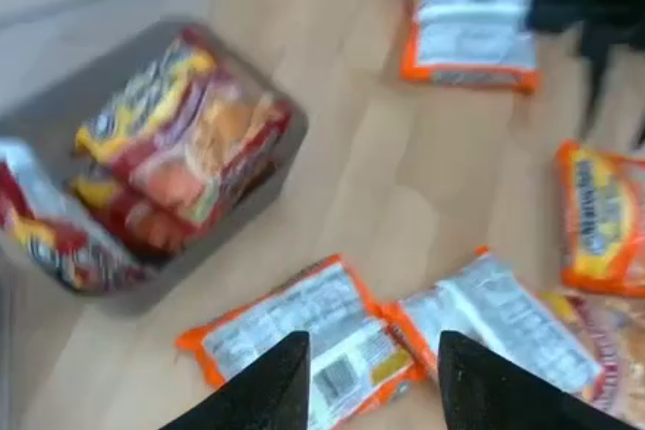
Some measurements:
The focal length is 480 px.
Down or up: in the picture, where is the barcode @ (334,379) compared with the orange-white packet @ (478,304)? down
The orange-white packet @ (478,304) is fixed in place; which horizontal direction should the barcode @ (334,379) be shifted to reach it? right
